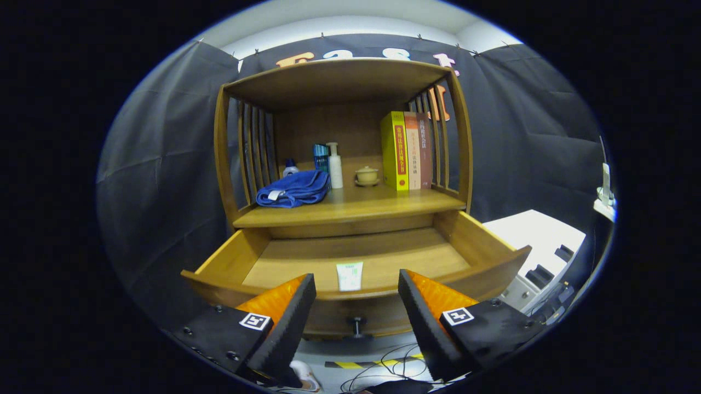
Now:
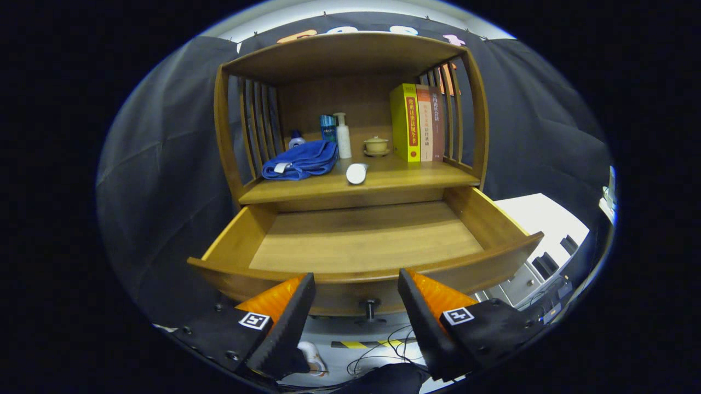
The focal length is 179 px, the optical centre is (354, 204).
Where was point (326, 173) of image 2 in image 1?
[317, 201]
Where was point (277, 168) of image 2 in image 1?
[271, 196]
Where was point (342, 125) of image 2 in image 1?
[334, 154]
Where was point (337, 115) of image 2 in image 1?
[329, 145]
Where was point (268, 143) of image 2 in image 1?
[263, 169]
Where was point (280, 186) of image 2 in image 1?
[273, 212]
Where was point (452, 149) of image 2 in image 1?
[439, 176]
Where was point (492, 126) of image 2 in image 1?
[480, 149]
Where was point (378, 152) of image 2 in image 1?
[368, 182]
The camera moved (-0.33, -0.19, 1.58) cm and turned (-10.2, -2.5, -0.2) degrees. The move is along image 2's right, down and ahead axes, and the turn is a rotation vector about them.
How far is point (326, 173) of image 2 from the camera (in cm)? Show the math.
Same point in image 1: (317, 201)
Lens distortion: small
Corrected for the turn = (317, 201) rotated by (10.2, 2.5, 0.2) degrees = (325, 169)
Parallax in y = 169 - 173 = -4 px, too small to triangulate
Depth ~ 42.5 cm
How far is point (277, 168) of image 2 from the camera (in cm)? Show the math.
Same point in image 1: (271, 196)
Lens distortion: too large to triangulate
Depth ~ 39.2 cm
